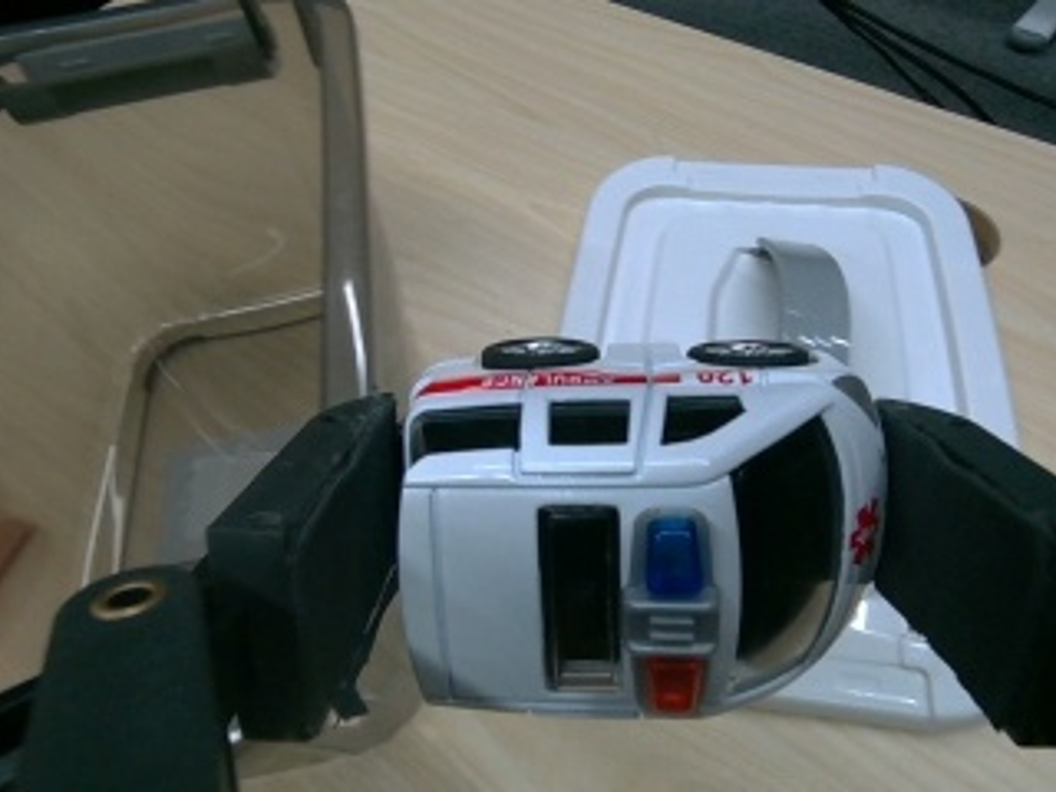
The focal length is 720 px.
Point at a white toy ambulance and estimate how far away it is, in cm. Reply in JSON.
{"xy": [645, 483], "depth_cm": 7.4}
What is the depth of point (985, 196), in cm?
33.3
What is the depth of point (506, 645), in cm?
7.8
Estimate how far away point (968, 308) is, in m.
0.29
